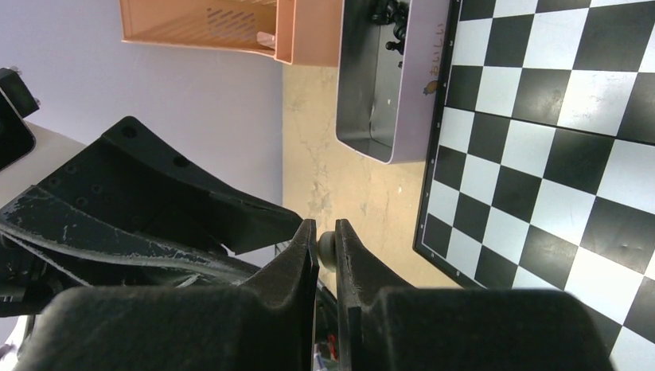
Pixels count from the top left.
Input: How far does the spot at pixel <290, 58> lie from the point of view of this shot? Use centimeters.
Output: 43.1 centimeters
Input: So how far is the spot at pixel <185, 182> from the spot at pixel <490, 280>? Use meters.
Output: 0.224 meters
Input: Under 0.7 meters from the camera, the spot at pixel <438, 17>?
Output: yes
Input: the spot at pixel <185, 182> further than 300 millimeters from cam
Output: no
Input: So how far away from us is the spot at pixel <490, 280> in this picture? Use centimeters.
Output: 25.7 centimeters
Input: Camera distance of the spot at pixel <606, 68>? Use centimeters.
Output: 17.8 centimeters
